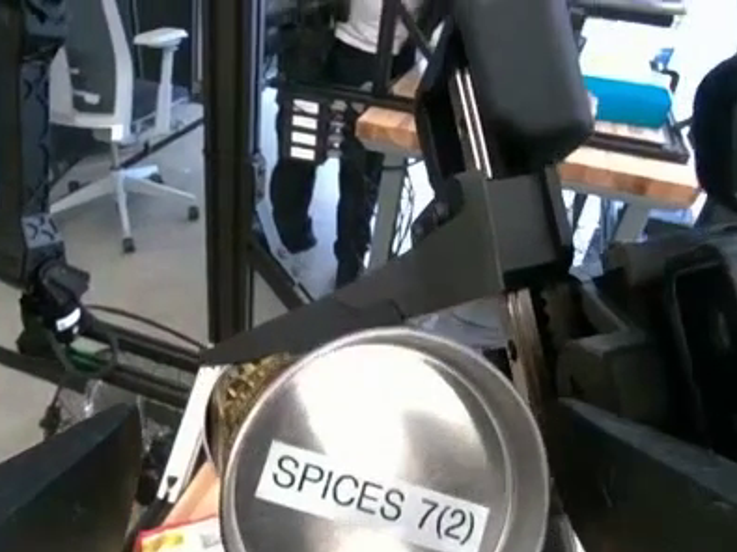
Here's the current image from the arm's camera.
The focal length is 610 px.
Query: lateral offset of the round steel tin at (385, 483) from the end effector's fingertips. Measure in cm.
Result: 0.2 cm right
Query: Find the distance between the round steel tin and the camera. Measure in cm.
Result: about 8.9 cm
